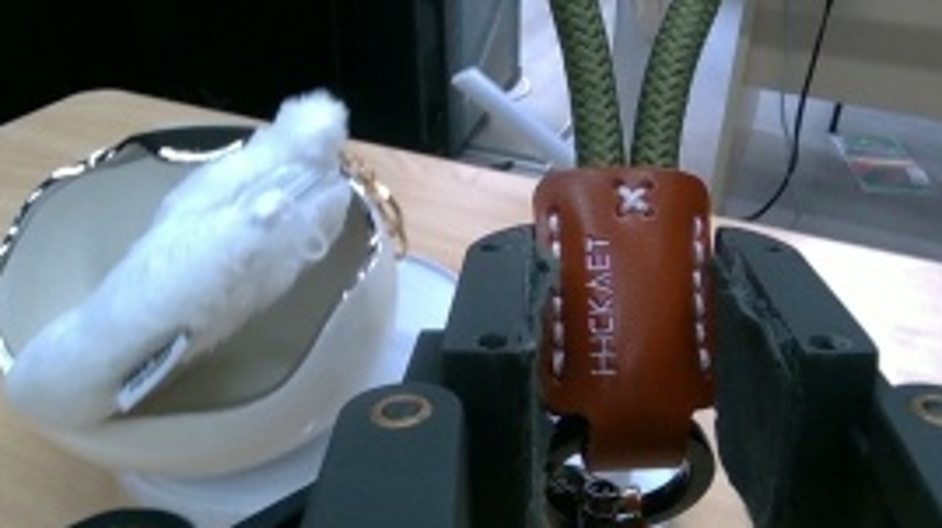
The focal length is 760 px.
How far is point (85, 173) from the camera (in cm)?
28.0
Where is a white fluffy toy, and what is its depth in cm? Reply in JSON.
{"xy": [250, 218], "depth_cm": 21.6}
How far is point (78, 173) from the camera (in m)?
0.278
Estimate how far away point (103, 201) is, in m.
0.288
